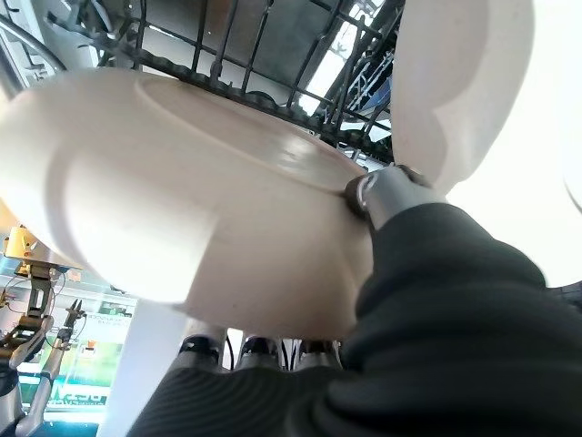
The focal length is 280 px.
distance camera to the surface at (42, 298): 1.46 m
more remote of the surface at (39, 315) and the surface at (200, 45): the surface at (39, 315)
measured depth of the surface at (44, 386): 1.26 m
